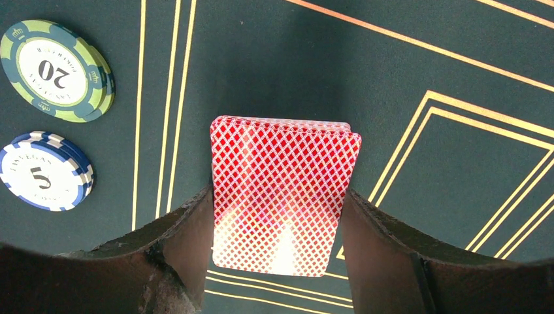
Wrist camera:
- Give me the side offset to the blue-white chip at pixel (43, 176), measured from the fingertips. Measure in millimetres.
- Left: 116mm
